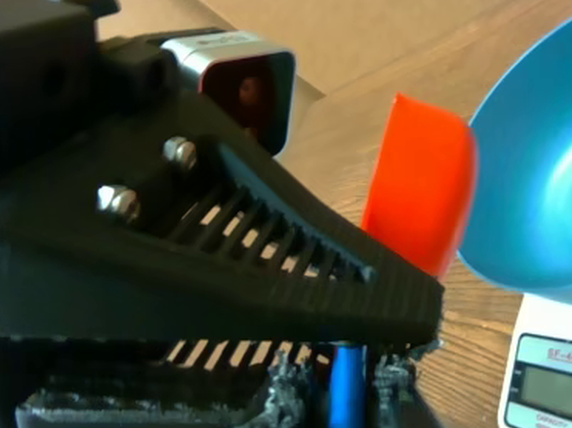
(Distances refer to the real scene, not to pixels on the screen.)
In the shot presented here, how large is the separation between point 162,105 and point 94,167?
28 mm

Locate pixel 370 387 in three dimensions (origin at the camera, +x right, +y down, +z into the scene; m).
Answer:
(0.014, 0.029, 0.084)

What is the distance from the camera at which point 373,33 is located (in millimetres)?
715

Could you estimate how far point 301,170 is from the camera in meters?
0.874

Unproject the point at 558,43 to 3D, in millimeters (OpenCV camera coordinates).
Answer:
(159, -99, 271)

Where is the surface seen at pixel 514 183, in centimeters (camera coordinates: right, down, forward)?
(14.5, -1.9, 30.2)

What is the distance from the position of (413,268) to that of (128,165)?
0.058m

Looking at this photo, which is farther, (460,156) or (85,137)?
(460,156)

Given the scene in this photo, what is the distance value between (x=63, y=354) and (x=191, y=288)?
0.042 m

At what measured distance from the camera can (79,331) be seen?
8.4 centimetres

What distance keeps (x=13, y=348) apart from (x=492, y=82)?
1.641ft

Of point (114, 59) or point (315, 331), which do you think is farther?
point (114, 59)

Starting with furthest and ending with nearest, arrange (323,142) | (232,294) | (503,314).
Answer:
1. (323,142)
2. (503,314)
3. (232,294)

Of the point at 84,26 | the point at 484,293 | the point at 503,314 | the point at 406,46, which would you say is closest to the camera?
the point at 84,26

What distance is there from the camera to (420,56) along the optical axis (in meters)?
0.680

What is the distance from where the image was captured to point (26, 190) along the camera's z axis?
3.24 inches

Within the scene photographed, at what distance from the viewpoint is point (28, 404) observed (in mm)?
101

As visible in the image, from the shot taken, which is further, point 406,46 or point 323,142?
point 323,142

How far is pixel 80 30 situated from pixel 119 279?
54 millimetres

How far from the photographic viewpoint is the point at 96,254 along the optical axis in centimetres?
7.8

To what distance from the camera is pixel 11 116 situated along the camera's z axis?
9.2cm

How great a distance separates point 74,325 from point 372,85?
0.752 m

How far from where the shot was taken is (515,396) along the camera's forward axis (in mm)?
281
